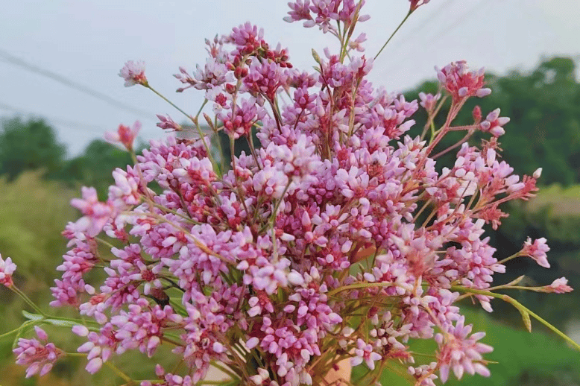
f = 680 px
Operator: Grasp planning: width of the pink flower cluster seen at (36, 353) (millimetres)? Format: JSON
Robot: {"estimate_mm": 17}
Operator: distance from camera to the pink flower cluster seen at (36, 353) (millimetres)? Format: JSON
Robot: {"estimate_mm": 235}
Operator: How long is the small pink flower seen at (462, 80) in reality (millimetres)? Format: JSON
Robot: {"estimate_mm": 21}
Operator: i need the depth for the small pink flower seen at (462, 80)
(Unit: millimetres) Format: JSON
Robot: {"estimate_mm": 241}
